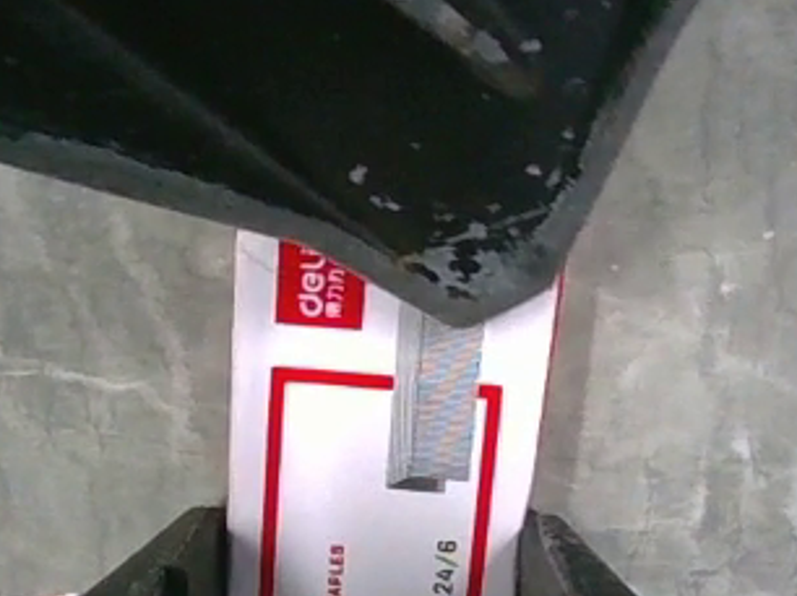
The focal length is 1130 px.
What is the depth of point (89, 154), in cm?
7.6
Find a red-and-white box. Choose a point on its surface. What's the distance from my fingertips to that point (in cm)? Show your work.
Where the fingertips would meet: at (375, 537), depth ~ 14.9 cm
Red-and-white box: at (371, 568), depth ~ 14.5 cm
Ahead = object depth - fingertip depth = 14.5 - 14.9 = -0.4 cm
Right of the fingertips ~ 0.0 cm
Down from the fingertips ~ 0.4 cm
Distance = sqrt(ahead**2 + right**2 + down**2) = sqrt((-0.4)**2 + 0.0**2 + 0.4**2) = 0.6 cm
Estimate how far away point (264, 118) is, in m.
0.085
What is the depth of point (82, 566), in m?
0.155
